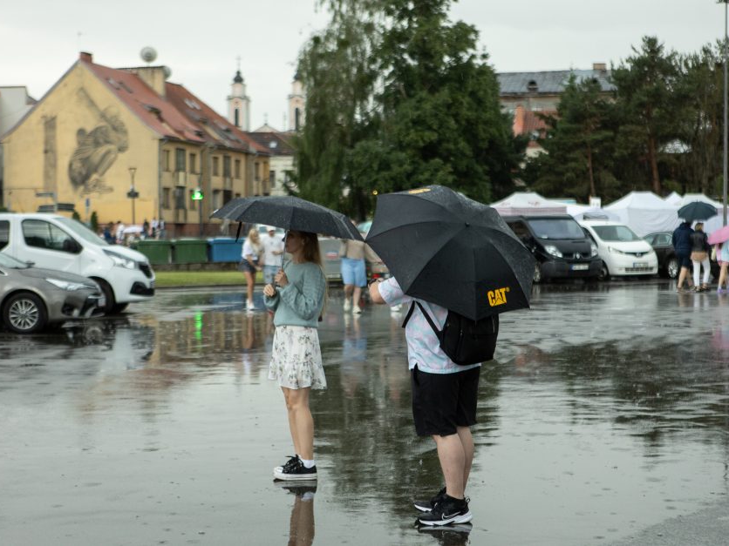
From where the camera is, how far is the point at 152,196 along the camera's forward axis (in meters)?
77.4

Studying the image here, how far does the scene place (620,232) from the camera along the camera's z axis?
123ft

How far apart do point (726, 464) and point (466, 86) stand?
54.2m

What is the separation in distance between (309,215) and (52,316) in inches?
479

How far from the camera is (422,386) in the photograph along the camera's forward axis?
6.28 meters

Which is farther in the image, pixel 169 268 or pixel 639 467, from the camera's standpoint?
pixel 169 268

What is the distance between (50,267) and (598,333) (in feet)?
34.0

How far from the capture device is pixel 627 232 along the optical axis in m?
37.4

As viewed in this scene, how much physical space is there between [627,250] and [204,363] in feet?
77.7

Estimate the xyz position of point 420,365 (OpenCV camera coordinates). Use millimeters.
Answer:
(288, 474, 6264)

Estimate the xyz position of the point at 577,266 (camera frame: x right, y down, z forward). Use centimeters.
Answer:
(603, -20, 3452)

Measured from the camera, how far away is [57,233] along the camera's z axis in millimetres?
22568

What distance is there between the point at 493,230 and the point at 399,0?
5496 cm

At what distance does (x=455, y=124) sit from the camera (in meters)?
59.9

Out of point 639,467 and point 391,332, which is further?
point 391,332

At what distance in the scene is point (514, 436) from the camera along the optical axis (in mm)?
8954

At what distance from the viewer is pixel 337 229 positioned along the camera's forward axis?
7423mm

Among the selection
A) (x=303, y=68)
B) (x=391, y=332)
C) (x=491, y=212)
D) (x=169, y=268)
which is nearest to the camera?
(x=491, y=212)

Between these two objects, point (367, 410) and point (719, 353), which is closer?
point (367, 410)

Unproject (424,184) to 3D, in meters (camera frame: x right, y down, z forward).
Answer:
(2.96, -4.40, 60.45)

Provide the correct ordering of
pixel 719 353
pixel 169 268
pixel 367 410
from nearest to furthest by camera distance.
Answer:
pixel 367 410 → pixel 719 353 → pixel 169 268

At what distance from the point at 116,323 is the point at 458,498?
15.5 m

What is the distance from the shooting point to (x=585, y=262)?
114ft
